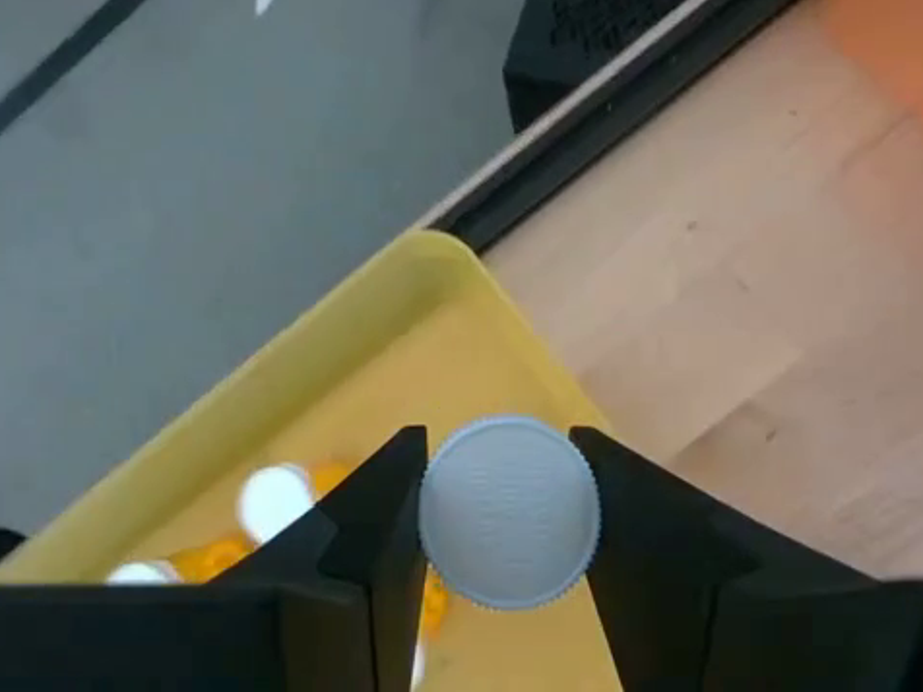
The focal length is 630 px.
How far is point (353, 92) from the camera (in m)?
1.18
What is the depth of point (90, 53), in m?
1.31
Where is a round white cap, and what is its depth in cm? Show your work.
Position in the image: (510, 495)
Endpoints: (509, 417), (509, 607)
Span in the image = 607 - 417 = 190 px
True span: about 2.6 cm
Depth = focal length * true span / span in the image = 630 * 2.6 / 190 = 8.6 cm
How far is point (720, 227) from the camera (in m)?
0.25
